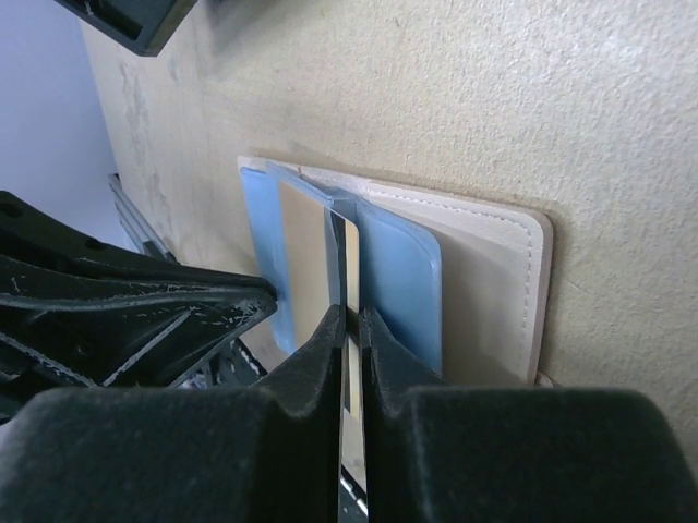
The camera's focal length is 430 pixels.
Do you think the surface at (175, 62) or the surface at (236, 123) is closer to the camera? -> The surface at (236, 123).
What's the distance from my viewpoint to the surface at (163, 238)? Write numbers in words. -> Forty-five centimetres.
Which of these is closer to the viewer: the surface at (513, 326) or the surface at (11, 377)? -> The surface at (513, 326).
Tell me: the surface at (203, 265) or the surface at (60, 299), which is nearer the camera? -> The surface at (60, 299).
